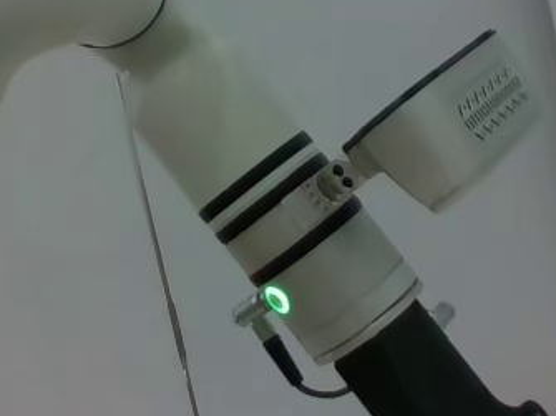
The distance from the camera to pixel x=35, y=135 is 30.9 in.
Pixel x=354, y=73 lies at a distance from pixel x=93, y=272 of about 10.6 in.
From pixel x=70, y=168 to pixel x=523, y=22 it is 15.7 in.
The depth of pixel x=107, y=353 is 31.4 in.
Of pixel x=70, y=168 and pixel x=203, y=163, the one sitting further away is pixel x=70, y=168.
As the crow flies, pixel x=107, y=353 to pixel x=203, y=163 is 17.1 in.
Pixel x=354, y=73 appears at a camera distance of 32.8 in.
